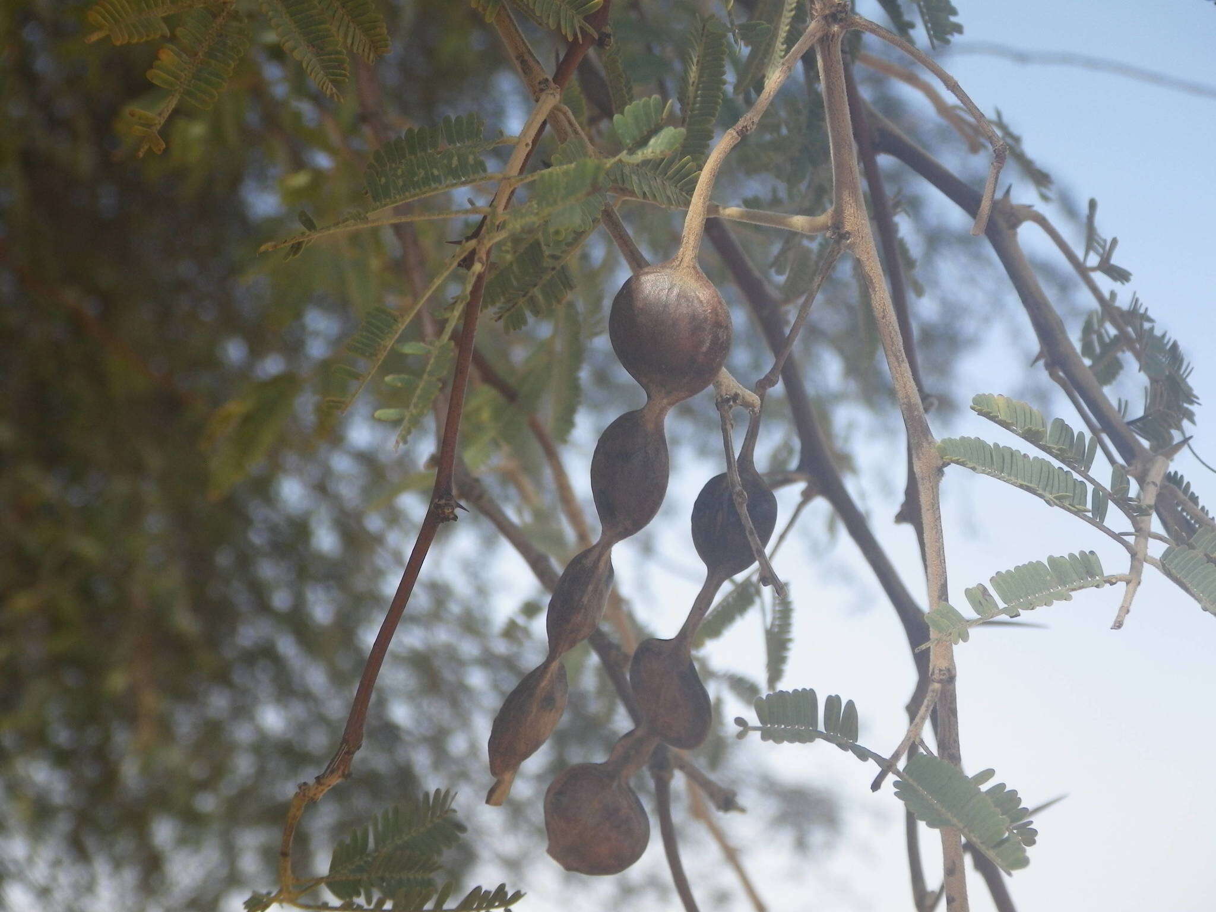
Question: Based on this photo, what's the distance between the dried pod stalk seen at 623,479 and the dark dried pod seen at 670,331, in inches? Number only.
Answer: 0.9

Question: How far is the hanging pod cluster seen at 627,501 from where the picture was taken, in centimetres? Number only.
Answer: 23.2

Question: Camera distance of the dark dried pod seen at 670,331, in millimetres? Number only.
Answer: 218

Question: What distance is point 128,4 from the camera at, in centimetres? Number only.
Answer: 24.7

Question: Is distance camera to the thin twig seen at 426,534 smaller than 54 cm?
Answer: yes

